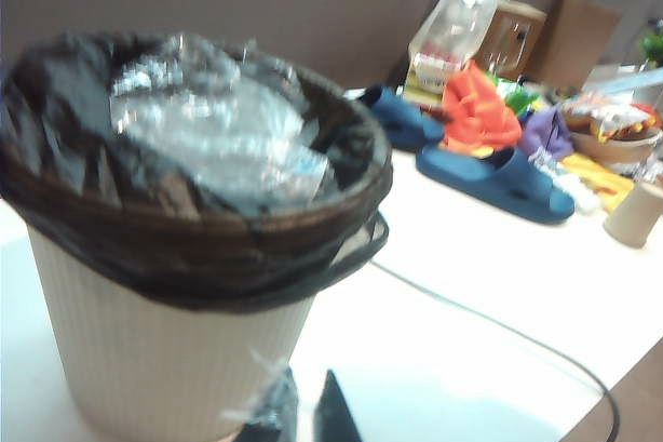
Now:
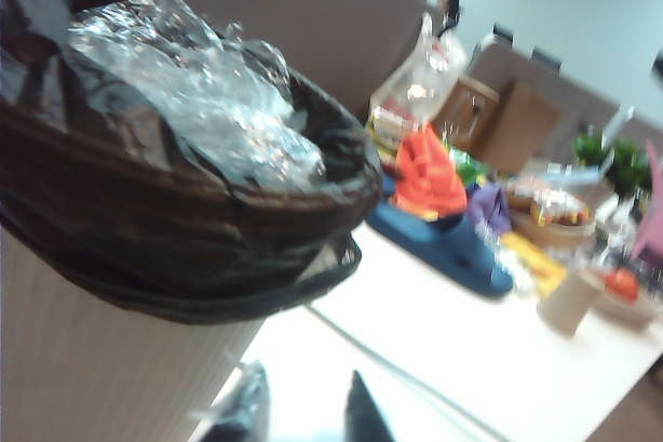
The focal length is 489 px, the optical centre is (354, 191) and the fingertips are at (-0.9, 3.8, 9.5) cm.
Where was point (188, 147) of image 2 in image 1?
[211, 195]
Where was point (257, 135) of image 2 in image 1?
[269, 163]
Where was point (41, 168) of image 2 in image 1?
[109, 233]
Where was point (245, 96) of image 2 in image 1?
[260, 123]
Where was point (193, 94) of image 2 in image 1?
[216, 133]
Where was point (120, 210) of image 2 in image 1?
[170, 253]
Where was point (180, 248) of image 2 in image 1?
[221, 269]
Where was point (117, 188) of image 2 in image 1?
[164, 239]
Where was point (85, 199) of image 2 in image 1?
[145, 249]
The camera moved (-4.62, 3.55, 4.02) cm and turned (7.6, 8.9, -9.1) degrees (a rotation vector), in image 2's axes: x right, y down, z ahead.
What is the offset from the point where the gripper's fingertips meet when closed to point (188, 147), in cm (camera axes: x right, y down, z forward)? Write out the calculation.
Same point in image 1: (211, 195)
Lens distortion: small
Corrected for the turn = (211, 195) rotated by (-7.6, -8.9, 9.1) degrees = (119, 232)
Shift in y = 232 - 147 = 85 px
Pixels from centre = 232 - 191 = 41 px
Depth = (focal length × move down - pixels from centre × move ahead) / shift = (489 × 3.55 - 41 × 4.02) / 85 = (1735.95 - 164.82) / 85 = 1571.13 / 85 = 18.5 cm
Right of the camera = (x - centre x) × depth / focal length = (188 - 354) × 18.5 / 489 = -6.3 cm
Down from the camera = (y - centre y) × depth / focal length = (147 - 191) × 18.5 / 489 = -1.7 cm
From the fingertips = (right, down, depth) - fingertips = (-6.3, -1.7, 18.5) - (-0.9, 3.8, 9.5) = (-5.4, -5.5, 9.0) cm
Between the fingers? no
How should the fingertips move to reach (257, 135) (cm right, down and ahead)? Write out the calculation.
Same point in image 1: (269, 163)
Lens distortion: small
Corrected for the turn = (269, 163) rotated by (-7.6, -8.9, 9.1) degrees = (189, 208)
Shift in y = 208 - 135 = 73 px
Pixels from centre = 208 - 191 = 17 px
Depth = (focal length × move down - pixels from centre × move ahead) / shift = (489 × 3.55 - 17 × 4.02) / 73 = (1735.95 - 68.34) / 73 = 1667.61 / 73 = 22.8 cm
Right of the camera = (x - centre x) × depth / focal length = (257 - 354) × 22.8 / 489 = -4.5 cm
Down from the camera = (y - centre y) × depth / focal length = (135 - 191) × 22.8 / 489 = -2.6 cm
From the fingertips = (right, down, depth) - fingertips = (-4.5, -2.6, 22.8) - (-0.9, 3.8, 9.5) = (-3.6, -6.4, 13.3) cm
Between the fingers? no
